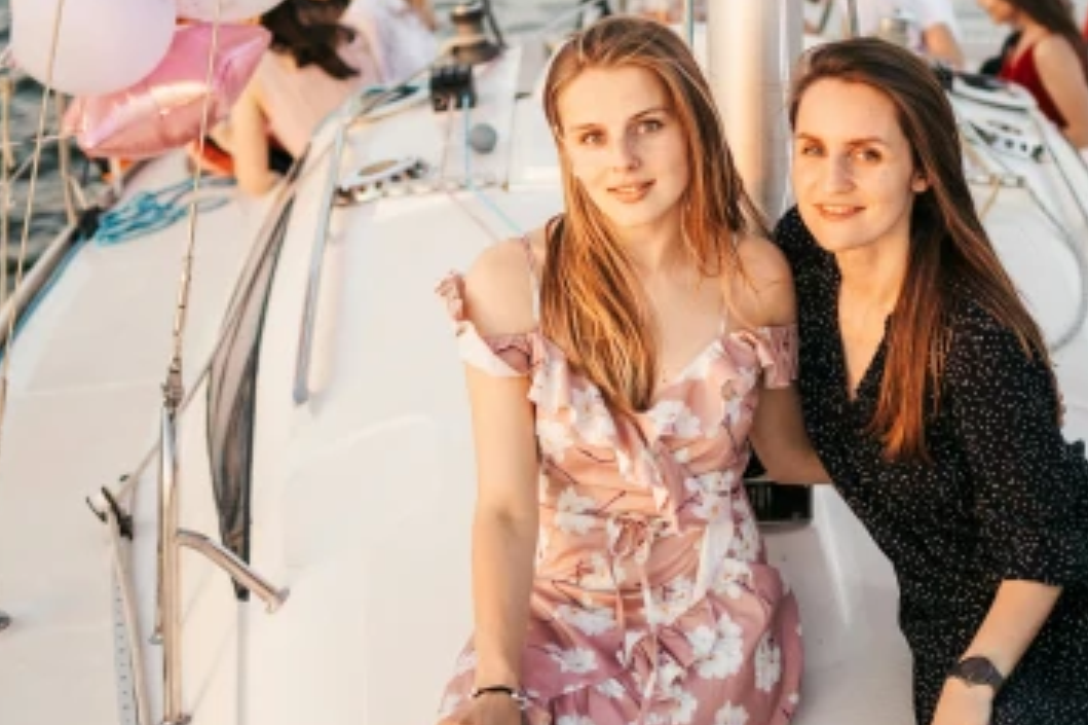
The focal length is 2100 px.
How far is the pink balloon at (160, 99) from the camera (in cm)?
384.8
